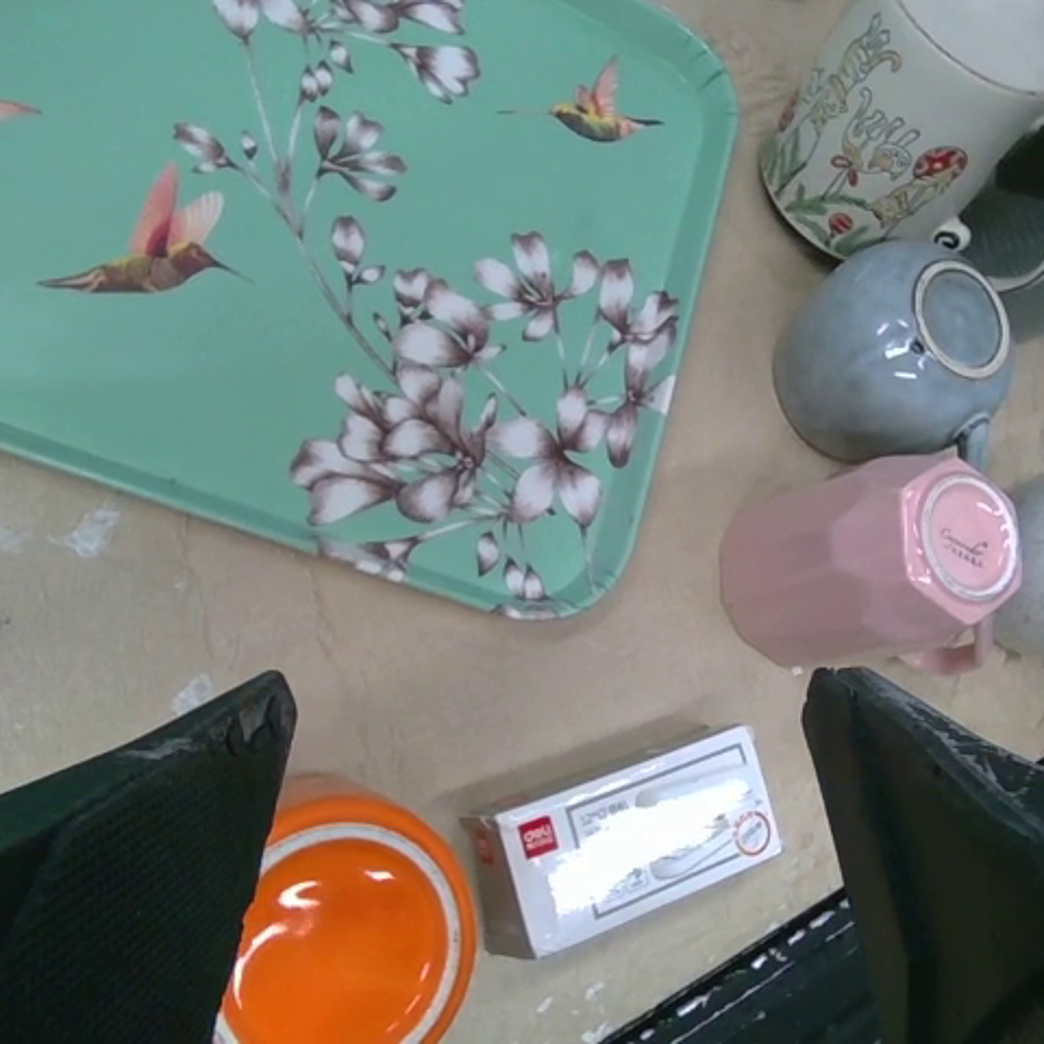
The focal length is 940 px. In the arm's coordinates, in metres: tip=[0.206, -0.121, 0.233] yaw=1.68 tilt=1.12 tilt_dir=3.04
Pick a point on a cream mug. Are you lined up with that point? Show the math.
Cream mug: pixel (940, 75)
Spot straight below the gripper: (353, 732)
Offset right in the image: about 0.197 m
Offset up in the image: about 0.260 m
Image right, in the arm's axes = (cos(yaw), sin(yaw)) = (cos(1.68), sin(1.68)) = (-0.109, 0.994)
Image up, in the arm's axes = (-sin(yaw), cos(yaw)) = (-0.994, -0.109)
Move = offset right * image right + offset up * image up = 0.197 * (-0.109, 0.994) + 0.260 * (-0.994, -0.109) = (-0.280, 0.167) m
Target = tip + move = (0.206, -0.121) + (-0.280, 0.167) = (-0.074, 0.046) m
Length of the move = sqrt((-0.280)^2 + 0.167^2) = 0.326 m
Lined up (within 0.02 m)? 0.326 >= 0.02, so no
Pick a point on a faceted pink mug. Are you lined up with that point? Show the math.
Faceted pink mug: pixel (871, 564)
Spot straight below the gripper: (353, 732)
Offset right in the image: about 0.166 m
Offset up in the image: about 0.059 m
Image right, in the arm's axes = (cos(yaw), sin(yaw)) = (cos(1.68), sin(1.68)) = (-0.109, 0.994)
Image up, in the arm's axes = (-sin(yaw), cos(yaw)) = (-0.994, -0.109)
Move = offset right * image right + offset up * image up = 0.166 * (-0.109, 0.994) + 0.059 * (-0.994, -0.109) = (-0.077, 0.159) m
Target = tip + move = (0.206, -0.121) + (-0.077, 0.159) = (0.129, 0.038) m
Length of the move = sqrt((-0.077)^2 + 0.159^2) = 0.177 m
Lined up (within 0.02 m)? 0.177 >= 0.02, so no
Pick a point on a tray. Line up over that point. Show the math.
Tray: pixel (268, 266)
Spot straight below the gripper: (353, 732)
Offset right in the image: about -0.046 m
Offset up in the image: about 0.176 m
Image right, in the arm's axes = (cos(yaw), sin(yaw)) = (cos(1.68), sin(1.68)) = (-0.109, 0.994)
Image up, in the arm's axes = (-sin(yaw), cos(yaw)) = (-0.994, -0.109)
Move = offset right * image right + offset up * image up = -0.046 * (-0.109, 0.994) + 0.176 * (-0.994, -0.109) = (-0.170, -0.065) m
Target = tip + move = (0.206, -0.121) + (-0.170, -0.065) = (0.036, -0.186) m
Length of the move = sqrt((-0.170)^2 + (-0.065)^2) = 0.182 m
Lined up before moving (within 0.02 m)? 0.182 >= 0.02, so no
